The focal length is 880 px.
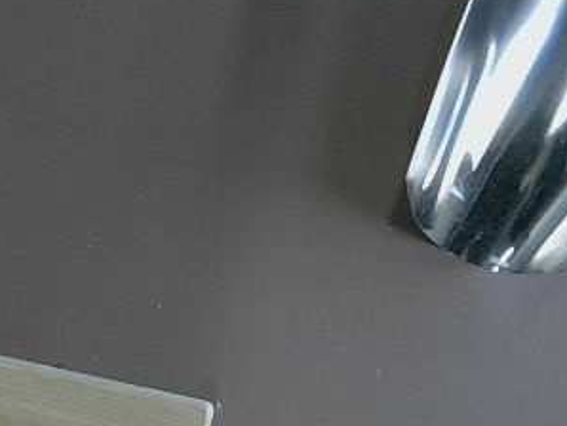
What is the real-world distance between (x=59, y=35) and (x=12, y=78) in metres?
0.025

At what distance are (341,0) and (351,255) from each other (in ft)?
0.323

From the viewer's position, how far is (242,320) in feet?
1.123

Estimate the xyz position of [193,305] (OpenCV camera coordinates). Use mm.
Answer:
(-35, 36, 343)

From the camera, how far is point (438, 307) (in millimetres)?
343

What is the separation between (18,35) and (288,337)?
15.9 centimetres

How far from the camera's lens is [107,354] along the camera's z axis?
1.118 ft

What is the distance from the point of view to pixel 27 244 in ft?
1.129

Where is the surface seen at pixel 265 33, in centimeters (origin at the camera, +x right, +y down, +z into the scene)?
(-0.7, -6.9, 35.1)

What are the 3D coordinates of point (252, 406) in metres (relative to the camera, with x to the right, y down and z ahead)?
(-0.012, 0.076, 0.340)

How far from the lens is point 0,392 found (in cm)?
32.4

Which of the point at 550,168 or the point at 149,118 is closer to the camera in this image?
the point at 550,168

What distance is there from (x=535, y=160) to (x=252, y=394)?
13.8 cm

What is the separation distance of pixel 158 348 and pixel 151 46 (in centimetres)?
11.8

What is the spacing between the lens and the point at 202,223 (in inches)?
13.59

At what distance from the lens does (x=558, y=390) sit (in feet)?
1.119

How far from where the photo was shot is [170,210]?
345 mm

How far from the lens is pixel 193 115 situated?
34.8cm

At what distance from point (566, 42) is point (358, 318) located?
0.411 ft

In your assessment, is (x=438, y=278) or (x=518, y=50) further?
(x=438, y=278)
